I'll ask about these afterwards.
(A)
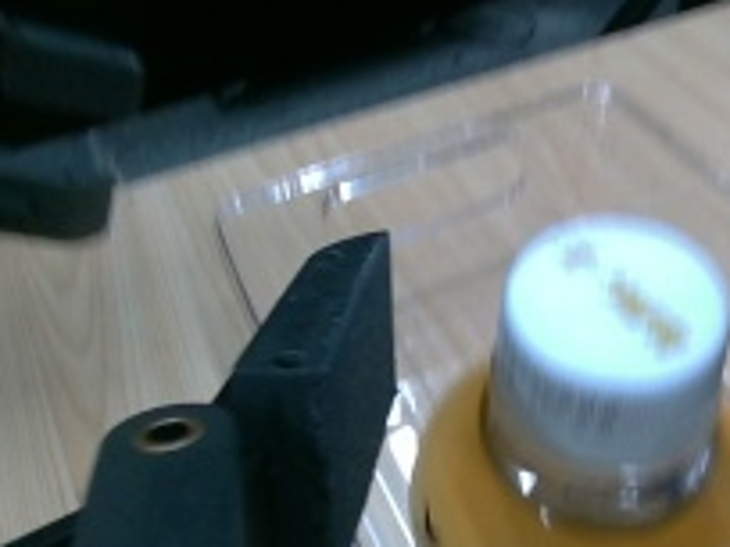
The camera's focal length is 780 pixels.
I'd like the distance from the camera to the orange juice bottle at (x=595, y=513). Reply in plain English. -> Its depth is about 11.5 centimetres.
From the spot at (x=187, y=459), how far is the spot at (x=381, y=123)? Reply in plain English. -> The distance is about 37.4 centimetres.
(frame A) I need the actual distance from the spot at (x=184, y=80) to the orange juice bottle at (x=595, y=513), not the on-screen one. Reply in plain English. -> Somewhere around 138.0 centimetres.
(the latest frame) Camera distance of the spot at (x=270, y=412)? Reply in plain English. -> 7.2 centimetres, roughly.
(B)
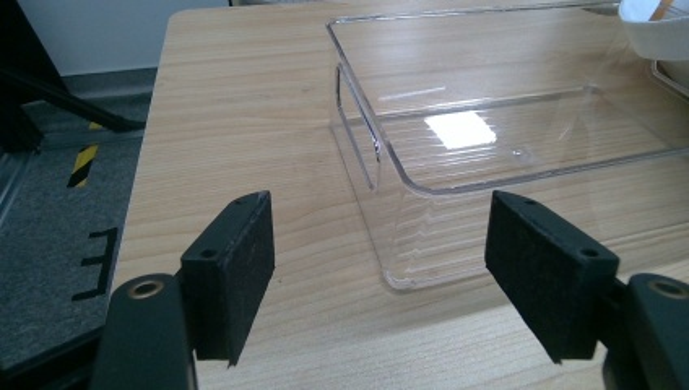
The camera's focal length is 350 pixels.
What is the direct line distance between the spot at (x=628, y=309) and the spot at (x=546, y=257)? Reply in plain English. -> Estimated: 1.7 centimetres.
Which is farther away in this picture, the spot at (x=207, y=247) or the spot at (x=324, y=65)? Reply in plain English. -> It would be the spot at (x=324, y=65).
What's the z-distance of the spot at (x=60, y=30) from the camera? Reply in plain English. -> 117.0 centimetres from the camera.
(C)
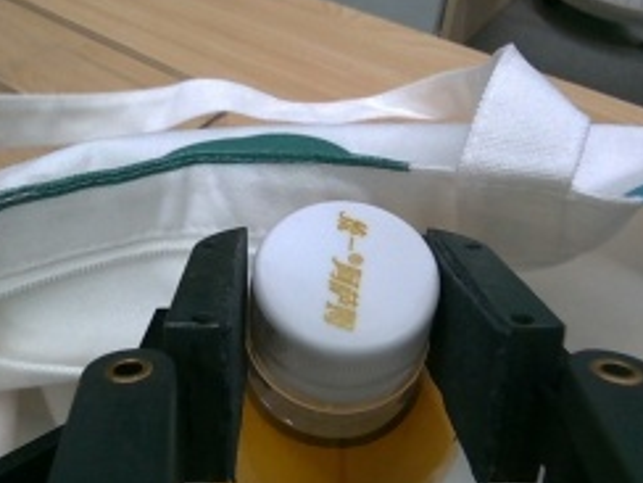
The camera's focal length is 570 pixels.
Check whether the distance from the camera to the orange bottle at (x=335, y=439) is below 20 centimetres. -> Yes
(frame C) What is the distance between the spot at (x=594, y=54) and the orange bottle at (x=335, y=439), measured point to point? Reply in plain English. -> ~181.3 centimetres
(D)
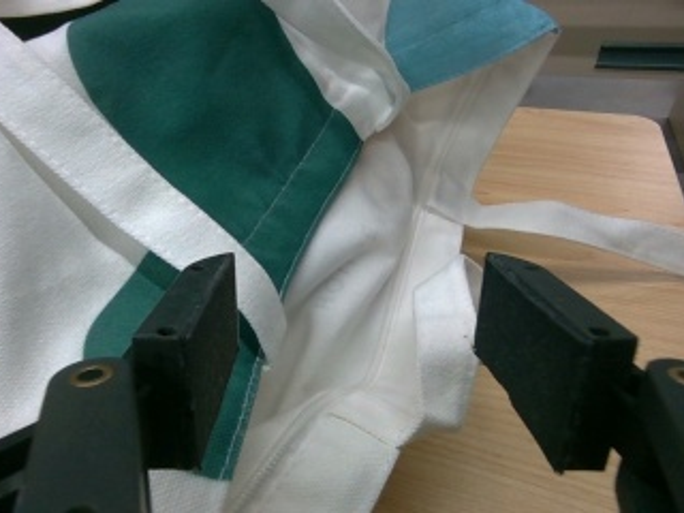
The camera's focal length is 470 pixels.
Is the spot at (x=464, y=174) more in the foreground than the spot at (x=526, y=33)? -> No
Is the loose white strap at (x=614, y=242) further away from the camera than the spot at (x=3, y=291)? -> Yes
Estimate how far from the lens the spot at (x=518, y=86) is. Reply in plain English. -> Roughly 27.4 centimetres from the viewpoint.
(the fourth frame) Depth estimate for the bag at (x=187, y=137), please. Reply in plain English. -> Close to 19.6 centimetres.
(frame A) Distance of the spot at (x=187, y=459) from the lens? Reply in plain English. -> Depth: 6.5 centimetres.
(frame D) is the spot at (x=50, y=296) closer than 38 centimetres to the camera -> Yes
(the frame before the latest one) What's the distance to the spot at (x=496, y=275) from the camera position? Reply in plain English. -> The camera is 8.8 centimetres from the spot at (x=496, y=275).
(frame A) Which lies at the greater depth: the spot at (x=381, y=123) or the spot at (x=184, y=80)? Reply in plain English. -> Probably the spot at (x=184, y=80).
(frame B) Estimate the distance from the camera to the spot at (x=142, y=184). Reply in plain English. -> Approximately 23.5 centimetres.
